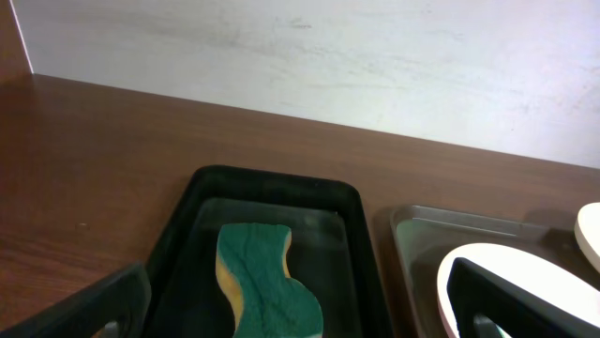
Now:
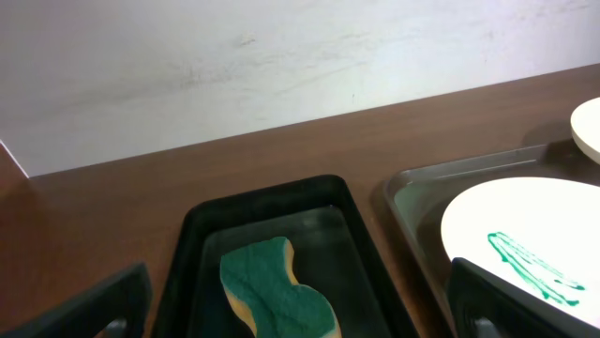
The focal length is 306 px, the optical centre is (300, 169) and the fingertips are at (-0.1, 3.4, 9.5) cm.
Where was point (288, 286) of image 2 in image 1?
[282, 277]
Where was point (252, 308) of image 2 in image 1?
[243, 286]
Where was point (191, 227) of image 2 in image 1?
[196, 185]
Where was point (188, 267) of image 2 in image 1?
[184, 223]
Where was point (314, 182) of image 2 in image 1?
[329, 185]
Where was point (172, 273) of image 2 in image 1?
[171, 224]
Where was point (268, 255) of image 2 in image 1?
[269, 240]
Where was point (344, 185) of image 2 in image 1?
[358, 198]
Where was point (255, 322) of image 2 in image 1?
[243, 301]
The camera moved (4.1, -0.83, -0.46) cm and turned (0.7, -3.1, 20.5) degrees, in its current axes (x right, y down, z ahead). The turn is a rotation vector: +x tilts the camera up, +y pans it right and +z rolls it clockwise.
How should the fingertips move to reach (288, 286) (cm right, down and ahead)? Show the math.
Match in image 1: (282, 277)
Lens distortion: small
With the camera's turn undone = (282, 277) rotated by (-0.7, 3.1, -20.5) degrees = (338, 278)
Parallax in x = 338 - 288 = 50 px
Pixels from centre = 338 - 300 = 38 px
Depth = (focal length * move right - pixels from centre * move ahead) / parallax = (306 * 4.1 - 38 * (-0.46)) / 50 = (1254.6 - (-17.48)) / 50 = 1272.08 / 50 = 25.4 cm
Right of the camera = (x - centre x) * depth / focal length = (288 - 300) * 25.4 / 306 = -1.0 cm
Down from the camera = (y - centre y) * depth / focal length = (286 - 169) * 25.4 / 306 = 9.7 cm
From the fingertips = (right, down, depth) - fingertips = (-1.0, 9.7, 25.4) - (-0.1, 3.4, 9.5) = (-0.9, 6.3, 15.9) cm
Between the fingers? no
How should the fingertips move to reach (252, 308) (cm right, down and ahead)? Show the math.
Match in image 1: (243, 286)
Lens distortion: small
With the camera's turn undone = (243, 286) rotated by (-0.7, 3.1, -20.5) degrees = (304, 299)
Parallax in x = 304 - 252 = 52 px
Pixels from centre = 304 - 300 = 4 px
Depth = (focal length * move right - pixels from centre * move ahead) / parallax = (306 * 4.1 - 4 * (-0.46)) / 52 = (1254.6 - (-1.84)) / 52 = 1256.44 / 52 = 24.2 cm
Right of the camera = (x - centre x) * depth / focal length = (252 - 300) * 24.2 / 306 = -3.8 cm
Down from the camera = (y - centre y) * depth / focal length = (308 - 169) * 24.2 / 306 = 11.0 cm
From the fingertips = (right, down, depth) - fingertips = (-3.8, 11.0, 24.2) - (-0.1, 3.4, 9.5) = (-3.7, 7.6, 14.7) cm
Between the fingers? no
